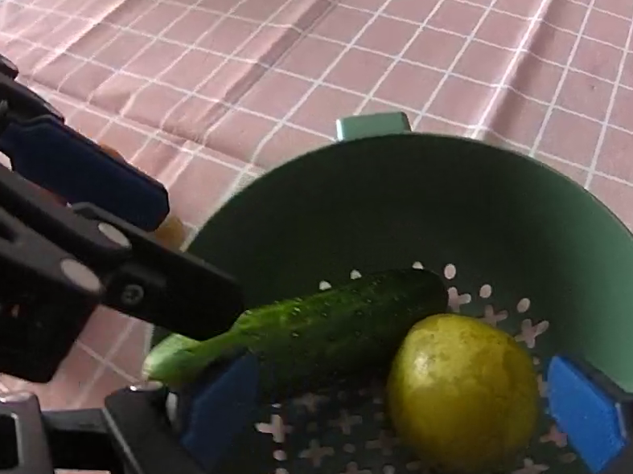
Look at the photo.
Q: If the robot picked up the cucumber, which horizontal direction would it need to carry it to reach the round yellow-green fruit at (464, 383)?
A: right
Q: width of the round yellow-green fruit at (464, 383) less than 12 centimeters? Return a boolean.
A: true
